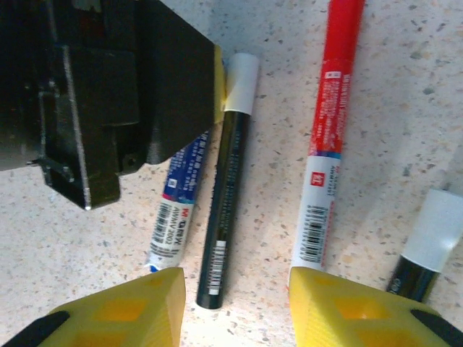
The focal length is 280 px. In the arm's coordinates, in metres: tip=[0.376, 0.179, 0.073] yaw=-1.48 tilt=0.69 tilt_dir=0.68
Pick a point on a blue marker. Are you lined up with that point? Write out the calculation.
Blue marker: at (185, 169)
Going straight down, the gripper lands at: (285, 252)
Offset right in the picture ≈ -0.049 m
Offset up in the picture ≈ 0.045 m
Picture right, in the arm's axes = (cos(yaw), sin(yaw)) = (cos(-1.48), sin(-1.48)) = (0.091, -0.996)
Picture up, in the arm's axes = (-sin(yaw), cos(yaw)) = (0.996, 0.091)
Move = offset right · picture right + offset up · picture up = -0.049 · (0.091, -0.996) + 0.045 · (0.996, 0.091) = (0.040, 0.053) m
New position = tip + move = (0.376, 0.179) + (0.040, 0.053) = (0.416, 0.232) m
Length of the move = √(0.040² + 0.053²) = 0.066 m
Lined up (within 0.02 m)? 0.066 ≥ 0.02, so no
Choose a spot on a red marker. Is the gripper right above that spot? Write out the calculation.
Red marker: at (344, 12)
Going straight down, the gripper lands at: (285, 252)
Offset right in the picture ≈ 0.036 m
Offset up in the picture ≈ 0.111 m
Picture right, in the arm's axes = (cos(yaw), sin(yaw)) = (cos(-1.48), sin(-1.48)) = (0.091, -0.996)
Picture up, in the arm's axes = (-sin(yaw), cos(yaw)) = (0.996, 0.091)
Move = offset right · picture right + offset up · picture up = 0.036 · (0.091, -0.996) + 0.111 · (0.996, 0.091) = (0.114, -0.026) m
New position = tip + move = (0.376, 0.179) + (0.114, -0.026) = (0.490, 0.153) m
Length of the move = √(0.114² + (-0.026)²) = 0.117 m
Lined up (within 0.02 m)? 0.117 ≥ 0.02, so no
